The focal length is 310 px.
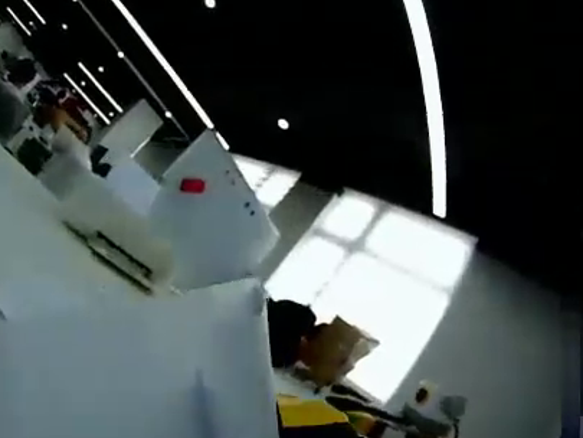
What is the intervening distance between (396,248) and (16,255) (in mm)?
3058

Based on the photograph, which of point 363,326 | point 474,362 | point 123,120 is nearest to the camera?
point 474,362

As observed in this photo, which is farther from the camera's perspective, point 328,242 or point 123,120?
point 123,120

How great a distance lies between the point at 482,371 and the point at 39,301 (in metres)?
2.743

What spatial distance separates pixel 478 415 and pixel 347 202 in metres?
2.669

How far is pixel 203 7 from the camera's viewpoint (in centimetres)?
258.1

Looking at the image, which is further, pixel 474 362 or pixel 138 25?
pixel 138 25

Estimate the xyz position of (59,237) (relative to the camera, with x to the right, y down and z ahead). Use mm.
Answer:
(-474, 24, 491)

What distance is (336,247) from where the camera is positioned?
127.01 inches

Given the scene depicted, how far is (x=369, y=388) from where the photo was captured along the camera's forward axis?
216.3 cm

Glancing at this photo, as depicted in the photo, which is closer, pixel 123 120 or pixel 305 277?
pixel 305 277

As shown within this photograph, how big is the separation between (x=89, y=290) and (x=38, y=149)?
2869mm

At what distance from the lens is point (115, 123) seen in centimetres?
485.0

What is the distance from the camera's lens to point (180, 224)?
49.67 inches

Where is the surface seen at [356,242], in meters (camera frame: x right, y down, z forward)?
(0.690, 0.242, 3.167)

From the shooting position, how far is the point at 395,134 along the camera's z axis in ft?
8.595

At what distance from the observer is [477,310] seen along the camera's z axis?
224.7 cm

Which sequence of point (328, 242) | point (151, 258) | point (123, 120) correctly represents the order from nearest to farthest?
point (151, 258), point (328, 242), point (123, 120)

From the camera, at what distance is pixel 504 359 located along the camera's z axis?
1.870m

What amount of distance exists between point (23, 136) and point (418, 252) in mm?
4090

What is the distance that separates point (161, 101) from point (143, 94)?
2.324 ft

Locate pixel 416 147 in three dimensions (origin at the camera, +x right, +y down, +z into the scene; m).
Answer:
(1.150, -0.668, 2.563)

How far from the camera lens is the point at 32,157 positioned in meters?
2.126
